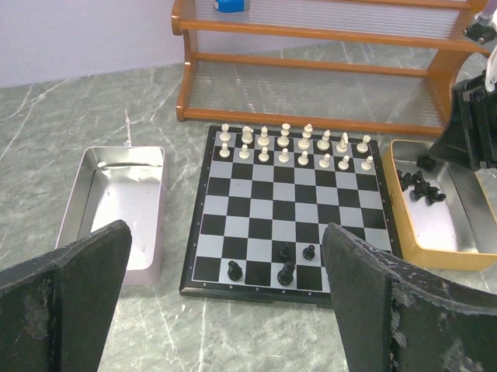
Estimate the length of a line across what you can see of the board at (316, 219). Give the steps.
Actual span ≈ 27.7 cm
Edge pixels: (194, 210), (394, 226)
Span in pixels = √((394 - 194)² + (226 - 210)²) = 201 px
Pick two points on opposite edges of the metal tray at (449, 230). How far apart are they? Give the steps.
Actual span ≈ 13.2 cm
Edge pixels: (394, 214), (484, 195)
Span in pixels = √((484 - 394)² + (214 - 195)²) = 92 px
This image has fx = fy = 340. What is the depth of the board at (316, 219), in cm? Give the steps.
Depth = focal length · actual span / span in pixels = 340 · 27.7 / 201 = 46.9 cm
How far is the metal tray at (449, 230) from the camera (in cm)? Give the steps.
Depth = focal length · actual span / span in pixels = 340 · 13.2 / 92 = 48.8 cm
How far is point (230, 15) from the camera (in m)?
0.513
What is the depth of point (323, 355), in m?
0.378
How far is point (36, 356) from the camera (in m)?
0.081
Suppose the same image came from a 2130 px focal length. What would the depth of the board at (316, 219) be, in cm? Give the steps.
Depth = focal length · actual span / span in pixels = 2130 · 27.7 / 201 = 293.5 cm
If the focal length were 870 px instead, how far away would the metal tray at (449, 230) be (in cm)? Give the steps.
Depth = focal length · actual span / span in pixels = 870 · 13.2 / 92 = 124.8 cm
